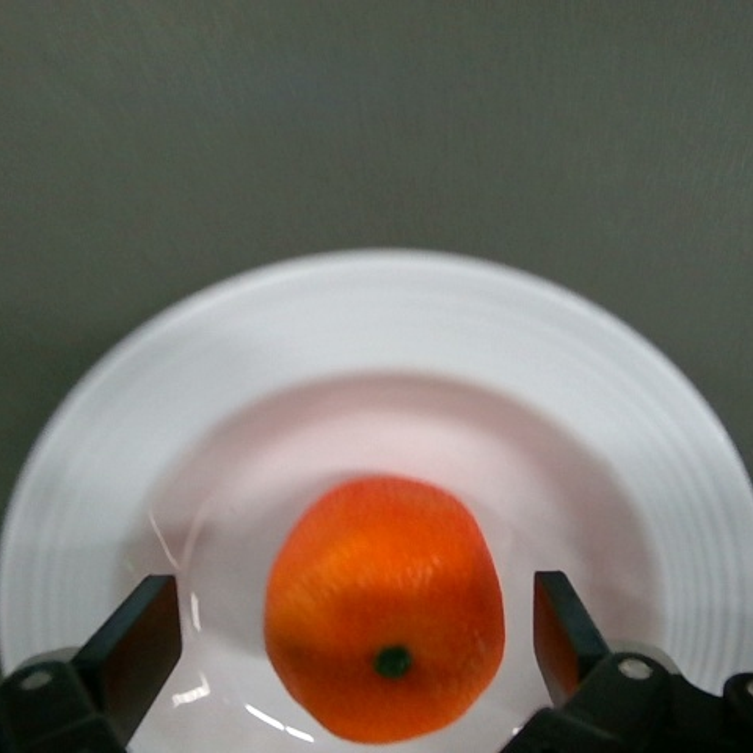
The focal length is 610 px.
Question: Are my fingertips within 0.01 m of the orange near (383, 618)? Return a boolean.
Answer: False

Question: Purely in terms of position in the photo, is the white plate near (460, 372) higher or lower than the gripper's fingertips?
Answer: Higher

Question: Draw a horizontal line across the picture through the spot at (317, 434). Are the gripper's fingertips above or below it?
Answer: Below

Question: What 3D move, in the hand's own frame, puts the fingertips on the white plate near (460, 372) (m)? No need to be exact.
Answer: 0.03 right, 0.06 up and 0.01 forward

